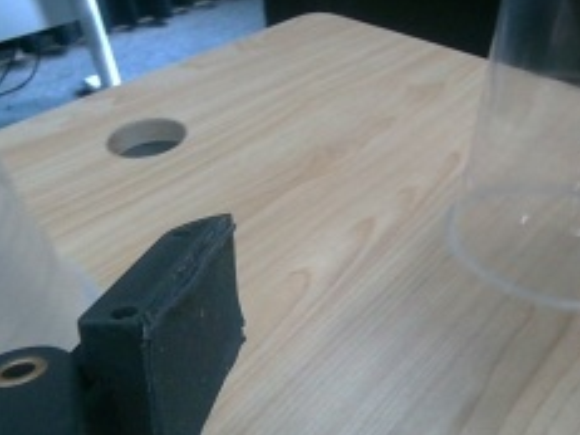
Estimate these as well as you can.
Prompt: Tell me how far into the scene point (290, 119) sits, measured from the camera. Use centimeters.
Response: around 37.7 cm

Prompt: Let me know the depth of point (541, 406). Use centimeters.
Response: around 19.1 cm

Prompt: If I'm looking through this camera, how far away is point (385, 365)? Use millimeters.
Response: around 213 mm

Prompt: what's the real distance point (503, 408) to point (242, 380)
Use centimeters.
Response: around 10.0 cm

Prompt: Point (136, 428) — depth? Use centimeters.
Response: around 6.6 cm

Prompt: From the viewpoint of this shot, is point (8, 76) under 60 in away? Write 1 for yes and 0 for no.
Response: 0

